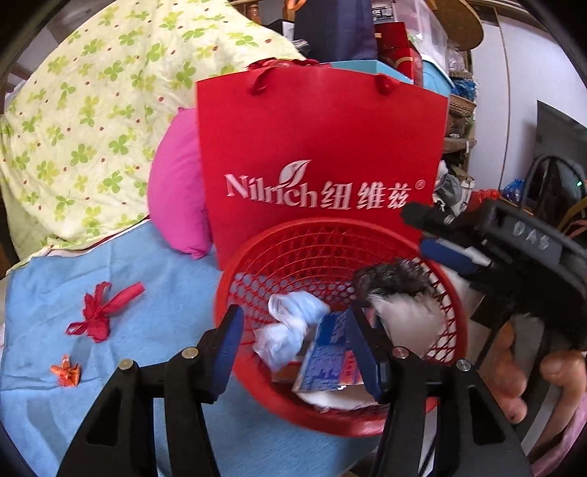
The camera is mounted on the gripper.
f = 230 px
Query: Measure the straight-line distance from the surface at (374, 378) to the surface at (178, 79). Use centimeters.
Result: Just about 84.4 cm.
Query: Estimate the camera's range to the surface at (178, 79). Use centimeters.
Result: It's about 49.7 cm away.
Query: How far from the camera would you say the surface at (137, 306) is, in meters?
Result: The surface at (137, 306) sits about 0.330 m away.
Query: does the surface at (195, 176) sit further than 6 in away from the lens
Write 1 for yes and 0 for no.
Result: 1
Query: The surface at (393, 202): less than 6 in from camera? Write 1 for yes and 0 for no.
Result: 0
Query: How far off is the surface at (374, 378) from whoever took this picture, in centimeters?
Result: That's 7.0 cm.
